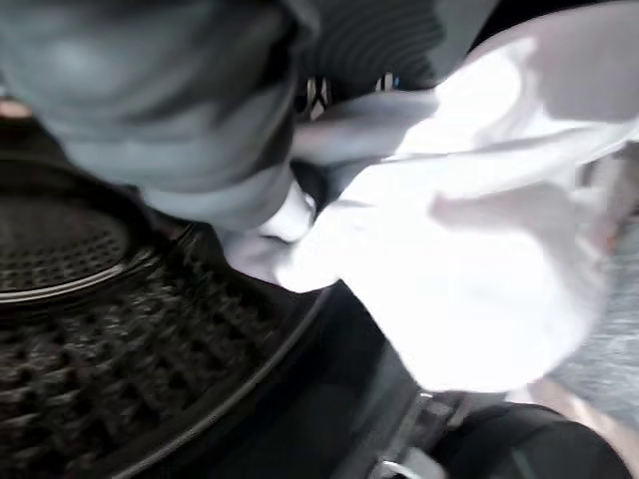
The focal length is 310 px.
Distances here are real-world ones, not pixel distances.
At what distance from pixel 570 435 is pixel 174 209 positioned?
0.261 m

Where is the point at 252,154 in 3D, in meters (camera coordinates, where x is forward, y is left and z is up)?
(0.079, 0.013, 0.025)

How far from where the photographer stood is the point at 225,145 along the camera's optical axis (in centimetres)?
7.2

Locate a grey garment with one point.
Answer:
(169, 110)

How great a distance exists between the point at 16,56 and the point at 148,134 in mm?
22

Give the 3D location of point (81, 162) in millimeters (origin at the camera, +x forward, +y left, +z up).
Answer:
(76, 53, 22)

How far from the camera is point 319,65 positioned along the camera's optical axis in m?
0.108

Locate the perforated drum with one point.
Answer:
(89,289)

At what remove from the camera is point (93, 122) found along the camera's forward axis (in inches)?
2.40

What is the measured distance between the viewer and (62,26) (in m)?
0.044

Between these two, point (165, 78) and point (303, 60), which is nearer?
point (165, 78)

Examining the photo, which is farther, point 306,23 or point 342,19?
point 342,19

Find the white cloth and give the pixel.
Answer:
(470,259)

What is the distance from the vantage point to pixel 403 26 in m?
0.098

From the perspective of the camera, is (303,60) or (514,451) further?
(514,451)

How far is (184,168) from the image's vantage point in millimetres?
74

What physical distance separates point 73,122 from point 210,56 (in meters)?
0.031

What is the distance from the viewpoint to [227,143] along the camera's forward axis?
72 millimetres

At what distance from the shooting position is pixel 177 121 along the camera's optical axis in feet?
0.207

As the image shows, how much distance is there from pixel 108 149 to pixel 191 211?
0.023m
